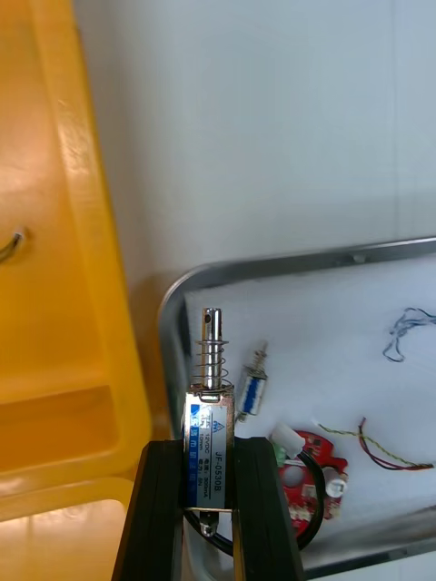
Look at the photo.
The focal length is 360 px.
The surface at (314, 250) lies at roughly 251 millimetres from the camera.
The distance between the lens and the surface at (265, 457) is 93 millimetres.
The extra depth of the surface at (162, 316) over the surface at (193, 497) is 121 millimetres.
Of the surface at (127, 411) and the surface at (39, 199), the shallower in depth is the surface at (127, 411).
